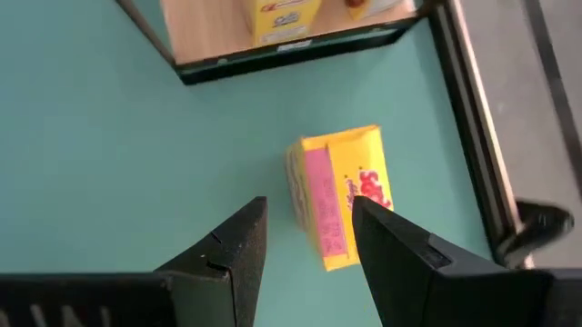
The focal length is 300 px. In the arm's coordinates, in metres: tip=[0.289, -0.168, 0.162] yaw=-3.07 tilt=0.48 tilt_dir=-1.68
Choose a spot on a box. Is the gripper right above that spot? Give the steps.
Box: pixel (334, 162)
Going straight down, the gripper lands at: (285, 201)
Gap right in the picture ≈ 0.016 m
Gap up in the picture ≈ 0.023 m
Picture right, in the arm's axes = (cos(yaw), sin(yaw)) = (cos(-3.07), sin(-3.07)) = (-0.997, -0.072)
Picture up, in the arm's axes = (-sin(yaw), cos(yaw)) = (0.072, -0.997)
Move = gap right · picture right + gap up · picture up = 0.016 · (-0.997, -0.072) + 0.023 · (0.072, -0.997) = (-0.014, -0.024) m
Goal = tip + move = (0.289, -0.168) + (-0.014, -0.024) = (0.275, -0.192) m
Length of the move = √((-0.014)² + (-0.024)²) = 0.028 m
Lined up (within 0.02 m)? 0.028 ≥ 0.02, so no
